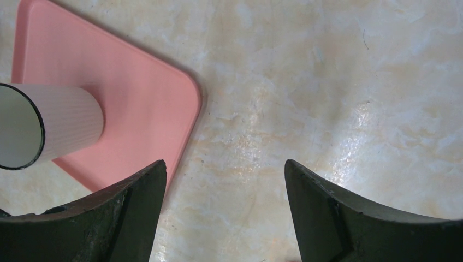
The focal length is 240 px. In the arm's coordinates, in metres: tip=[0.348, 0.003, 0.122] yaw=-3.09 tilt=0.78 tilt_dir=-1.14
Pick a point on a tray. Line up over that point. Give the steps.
Tray: pixel (70, 54)
Spot straight below the gripper: (262, 137)
Offset right in the image ≈ -0.271 m
Offset up in the image ≈ 0.098 m
Image right, in the arm's axes = (cos(yaw), sin(yaw)) = (cos(-3.09), sin(-3.09)) = (-0.999, -0.052)
Image up, in the arm's axes = (-sin(yaw), cos(yaw)) = (0.052, -0.999)
Move = offset right * image right + offset up * image up = -0.271 * (-0.999, -0.052) + 0.098 * (0.052, -0.999) = (0.276, -0.084) m
Goal = tip + move = (0.348, 0.003) + (0.276, -0.084) = (0.624, -0.081) m
Distance to move = sqrt(0.276^2 + (-0.084)^2) = 0.288 m
Lined up to begin with (within 0.02 m)? 0.288 >= 0.02, so no
